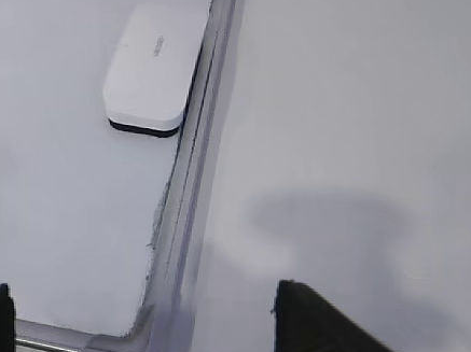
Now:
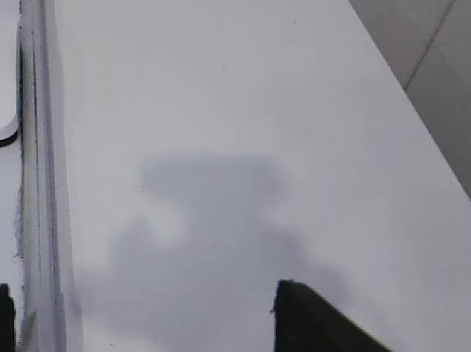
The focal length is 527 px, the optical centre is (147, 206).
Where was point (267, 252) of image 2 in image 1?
[407, 319]
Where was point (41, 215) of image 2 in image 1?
[180, 213]
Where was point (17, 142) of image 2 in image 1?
[176, 136]
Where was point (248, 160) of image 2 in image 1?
[409, 215]
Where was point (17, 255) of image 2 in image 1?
[150, 245]
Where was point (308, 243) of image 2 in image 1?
[456, 323]
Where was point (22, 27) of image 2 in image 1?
[208, 25]
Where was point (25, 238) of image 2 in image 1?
[161, 230]
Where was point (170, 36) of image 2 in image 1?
[356, 63]
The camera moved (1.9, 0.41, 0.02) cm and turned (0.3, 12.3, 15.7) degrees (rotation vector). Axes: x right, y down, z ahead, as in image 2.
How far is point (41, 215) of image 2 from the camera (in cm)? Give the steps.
Same point in image 1: (180, 213)
Lens distortion: small
With the camera's turn undone = (180, 213) rotated by (-0.3, -12.3, -15.7) degrees = (69, 222)
Shift in x = 69 - 41 = 28 px
Pixels from centre = 69 - 147 = -78 px
Depth = (focal length * move right - pixels from centre * move ahead) / shift = (527 * 1.9 - (-78) * 0.02) / 28 = (1001.3 - (-1.56)) / 28 = 1002.86 / 28 = 35.8 cm
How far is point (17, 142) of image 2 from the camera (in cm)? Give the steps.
Same point in image 1: (176, 136)
Lens distortion: small
With the camera's turn undone = (176, 136) rotated by (-0.3, -12.3, -15.7) degrees = (43, 148)
Shift in x = 43 - 17 = 26 px
Pixels from centre = 43 - 147 = -104 px
Depth = (focal length * move right - pixels from centre * move ahead) / shift = (527 * 1.9 - (-104) * 0.02) / 26 = (1001.3 - (-2.08)) / 26 = 1003.38 / 26 = 38.6 cm
